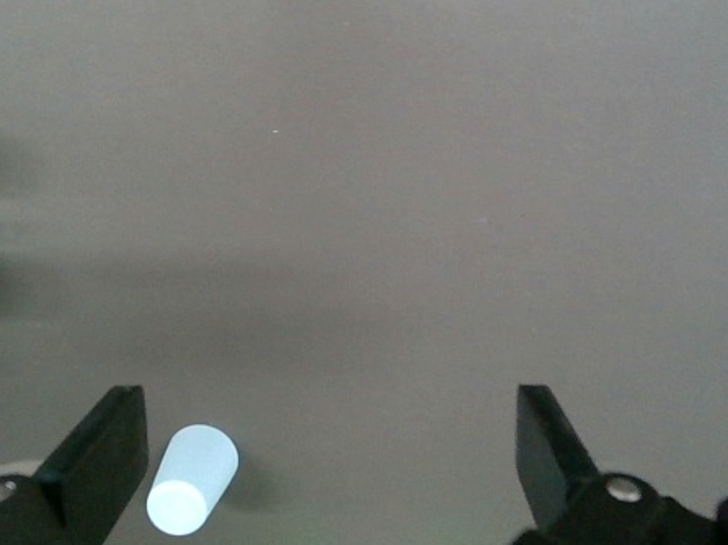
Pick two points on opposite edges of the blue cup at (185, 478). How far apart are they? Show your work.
Actual size ≈ 6.6 cm
Opposite edges: (159, 465), (220, 496)
Size in the image = √((220 − 159)² + (496 − 465)²) = 68 px
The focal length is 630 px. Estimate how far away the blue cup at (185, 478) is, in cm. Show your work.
Distance from the camera = focal length × actual size ÷ size in the image = 630 × 6.6 ÷ 68 = 61.1 cm
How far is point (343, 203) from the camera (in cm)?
60.7
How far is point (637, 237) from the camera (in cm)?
60.1
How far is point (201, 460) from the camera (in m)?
0.616
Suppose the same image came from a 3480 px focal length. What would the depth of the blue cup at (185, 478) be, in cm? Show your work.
Distance from the camera = focal length × actual size ÷ size in the image = 3480 × 6.6 ÷ 68 = 337.8 cm
